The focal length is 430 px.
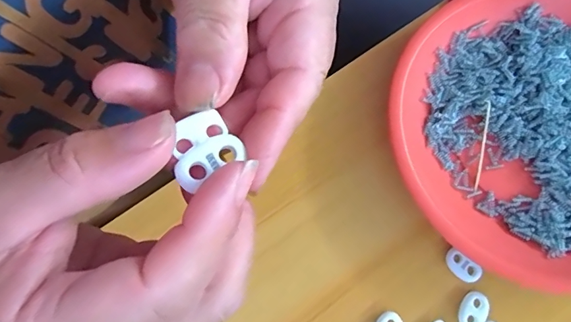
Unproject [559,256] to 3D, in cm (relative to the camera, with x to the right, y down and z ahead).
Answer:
(16.0, 5.5, 24.0)

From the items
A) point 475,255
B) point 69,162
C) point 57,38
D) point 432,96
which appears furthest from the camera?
point 432,96

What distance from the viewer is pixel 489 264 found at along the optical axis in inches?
9.25

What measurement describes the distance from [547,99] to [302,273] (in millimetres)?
192

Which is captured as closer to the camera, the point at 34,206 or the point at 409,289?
the point at 34,206

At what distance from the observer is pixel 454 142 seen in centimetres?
27.0

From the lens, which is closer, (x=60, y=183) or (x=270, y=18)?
(x=60, y=183)

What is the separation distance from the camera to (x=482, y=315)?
9.67 inches

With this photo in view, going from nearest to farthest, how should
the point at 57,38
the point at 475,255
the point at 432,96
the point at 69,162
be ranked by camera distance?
1. the point at 69,162
2. the point at 57,38
3. the point at 475,255
4. the point at 432,96

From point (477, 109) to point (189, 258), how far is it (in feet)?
0.729

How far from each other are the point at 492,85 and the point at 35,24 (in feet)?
0.853

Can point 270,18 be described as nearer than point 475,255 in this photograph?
Yes

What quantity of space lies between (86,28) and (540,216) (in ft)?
0.895

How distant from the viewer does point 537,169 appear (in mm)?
260

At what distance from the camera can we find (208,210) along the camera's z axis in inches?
4.73

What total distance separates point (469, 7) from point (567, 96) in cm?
8.6

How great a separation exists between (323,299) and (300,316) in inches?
0.63

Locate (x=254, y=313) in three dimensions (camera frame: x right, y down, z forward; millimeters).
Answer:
(-17, 89, 262)

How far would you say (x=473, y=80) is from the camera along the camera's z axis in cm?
27.3

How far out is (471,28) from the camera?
275 millimetres

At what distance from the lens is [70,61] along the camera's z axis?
212 millimetres

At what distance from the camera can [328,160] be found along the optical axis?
27.9 centimetres

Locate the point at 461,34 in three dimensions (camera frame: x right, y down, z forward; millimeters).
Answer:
(121, -86, 275)
